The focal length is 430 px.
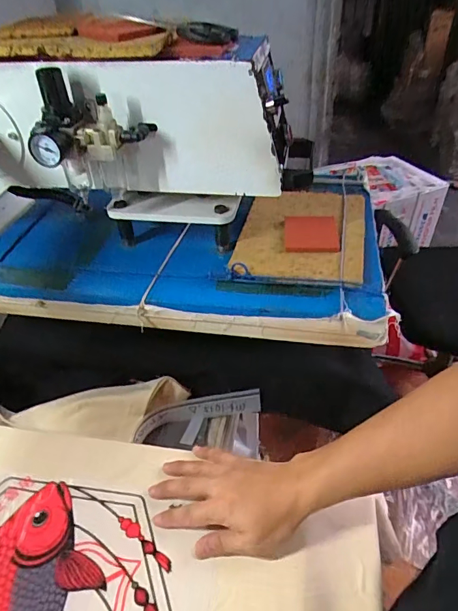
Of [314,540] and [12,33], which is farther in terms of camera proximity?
[12,33]

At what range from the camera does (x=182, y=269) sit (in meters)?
0.610

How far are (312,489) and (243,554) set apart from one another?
9.7 cm

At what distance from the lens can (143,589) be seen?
415 millimetres

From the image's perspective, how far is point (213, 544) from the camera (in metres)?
0.428

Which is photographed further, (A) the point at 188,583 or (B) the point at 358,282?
(B) the point at 358,282

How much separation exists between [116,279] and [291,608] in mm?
442

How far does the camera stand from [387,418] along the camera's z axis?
41.0cm

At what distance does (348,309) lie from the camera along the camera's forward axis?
0.524m

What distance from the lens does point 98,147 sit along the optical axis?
0.512 meters

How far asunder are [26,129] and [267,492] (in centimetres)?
53.7

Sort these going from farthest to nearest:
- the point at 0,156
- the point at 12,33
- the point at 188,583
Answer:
the point at 0,156 > the point at 12,33 > the point at 188,583

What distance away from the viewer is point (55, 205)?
2.411 ft

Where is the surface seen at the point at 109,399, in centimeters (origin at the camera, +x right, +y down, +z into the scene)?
(-17.9, 14.0, 63.7)

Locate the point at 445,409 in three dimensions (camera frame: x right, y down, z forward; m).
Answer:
(0.191, 0.092, 0.376)

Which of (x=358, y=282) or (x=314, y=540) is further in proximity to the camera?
(x=358, y=282)

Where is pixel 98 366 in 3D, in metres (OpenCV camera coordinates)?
(-0.219, 0.102, 0.714)

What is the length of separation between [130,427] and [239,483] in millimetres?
247

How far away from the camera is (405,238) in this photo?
164.8 cm

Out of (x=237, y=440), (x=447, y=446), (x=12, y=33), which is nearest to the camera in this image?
(x=447, y=446)

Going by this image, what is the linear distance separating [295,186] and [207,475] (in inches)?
14.98

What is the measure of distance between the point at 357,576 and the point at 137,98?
579 millimetres

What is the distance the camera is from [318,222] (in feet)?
2.237
